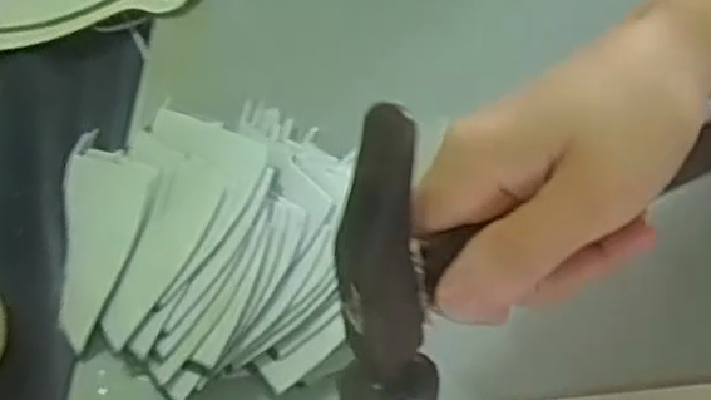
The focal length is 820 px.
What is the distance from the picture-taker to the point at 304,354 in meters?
0.303

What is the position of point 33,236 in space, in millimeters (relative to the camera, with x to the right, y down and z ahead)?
(-139, 15, 374)

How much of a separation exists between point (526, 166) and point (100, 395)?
0.185 meters

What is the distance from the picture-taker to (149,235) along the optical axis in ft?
1.085

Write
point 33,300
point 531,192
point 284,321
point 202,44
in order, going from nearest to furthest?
point 531,192 → point 284,321 → point 33,300 → point 202,44

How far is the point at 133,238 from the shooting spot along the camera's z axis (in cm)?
33.3

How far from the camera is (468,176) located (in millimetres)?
240

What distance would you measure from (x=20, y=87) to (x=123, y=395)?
0.178 m

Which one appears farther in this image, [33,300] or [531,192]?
[33,300]

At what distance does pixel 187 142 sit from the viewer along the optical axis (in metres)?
0.344

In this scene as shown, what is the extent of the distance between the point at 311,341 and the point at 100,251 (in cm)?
9.6

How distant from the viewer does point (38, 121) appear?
0.406 m

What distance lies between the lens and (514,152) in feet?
0.775

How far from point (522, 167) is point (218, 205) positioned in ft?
0.437

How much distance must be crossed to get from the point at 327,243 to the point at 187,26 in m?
0.152

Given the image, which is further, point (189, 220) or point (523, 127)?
point (189, 220)

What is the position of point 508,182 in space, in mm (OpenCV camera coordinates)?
(45, -5, 237)

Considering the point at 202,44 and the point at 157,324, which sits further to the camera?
the point at 202,44

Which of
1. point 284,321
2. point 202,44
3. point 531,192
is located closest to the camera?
point 531,192

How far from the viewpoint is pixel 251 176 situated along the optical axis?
0.323 m

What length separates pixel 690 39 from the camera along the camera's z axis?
240 mm

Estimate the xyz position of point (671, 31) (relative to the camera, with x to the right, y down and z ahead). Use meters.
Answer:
(0.097, -0.052, 0.242)

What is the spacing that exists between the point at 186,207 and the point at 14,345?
0.311 feet
